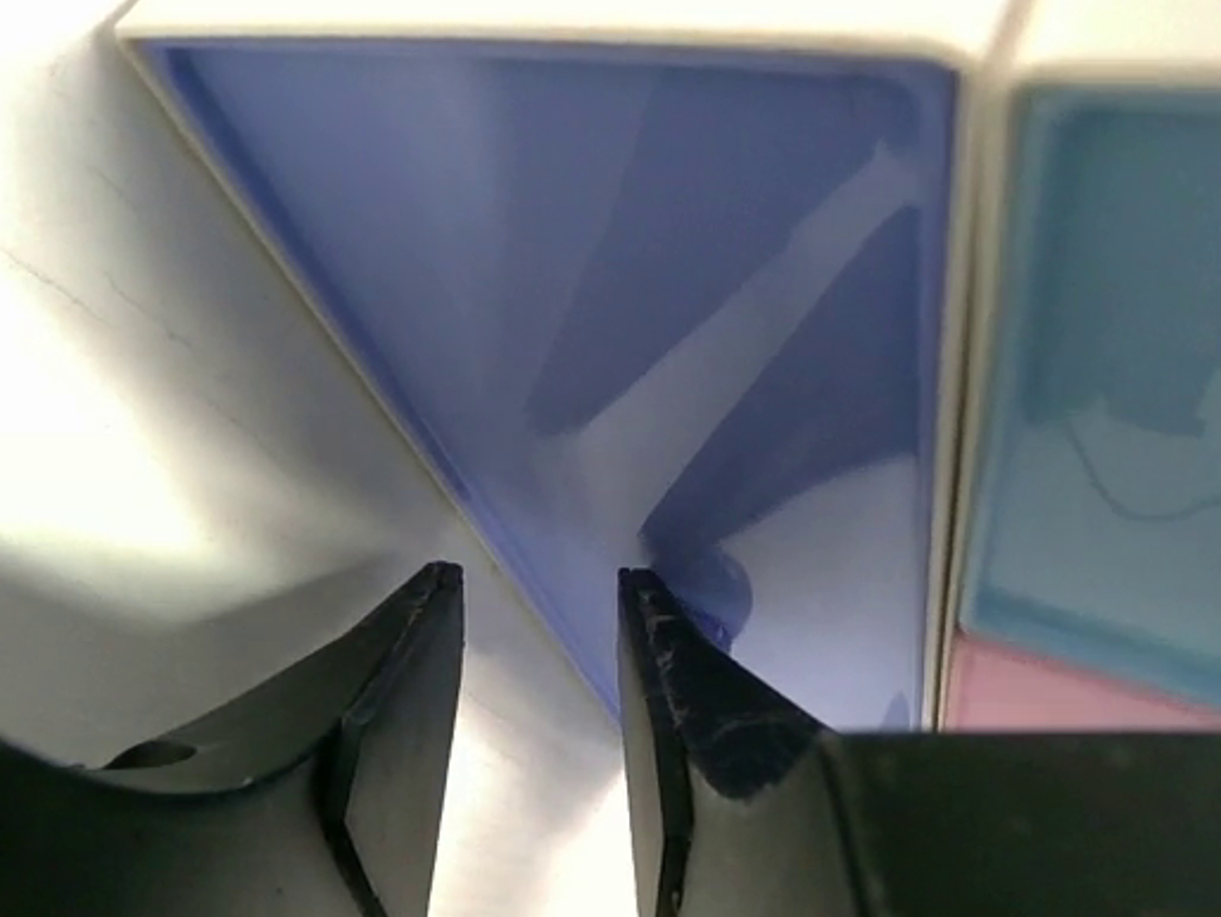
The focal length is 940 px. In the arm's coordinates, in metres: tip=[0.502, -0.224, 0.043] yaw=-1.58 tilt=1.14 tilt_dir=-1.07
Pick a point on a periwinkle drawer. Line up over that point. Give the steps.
Periwinkle drawer: pixel (545, 257)
Going straight down, the gripper lands at: (537, 584)
Error right in the picture ≈ -0.035 m
Error up in the picture ≈ 0.059 m
Picture right, in the arm's axes = (cos(yaw), sin(yaw)) = (cos(-1.58), sin(-1.58)) = (-0.009, -1.000)
Picture up, in the arm's axes = (-sin(yaw), cos(yaw)) = (1.000, -0.009)
Move = error right × picture right + error up × picture up = -0.035 × (-0.009, -1.000) + 0.059 × (1.000, -0.009) = (0.059, 0.034) m
New position = tip + move = (0.502, -0.224) + (0.059, 0.034) = (0.561, -0.190) m
Length of the move = √(0.059² + 0.034²) = 0.068 m
Already lined up (within 0.02 m)? 0.068 ≥ 0.02, so no
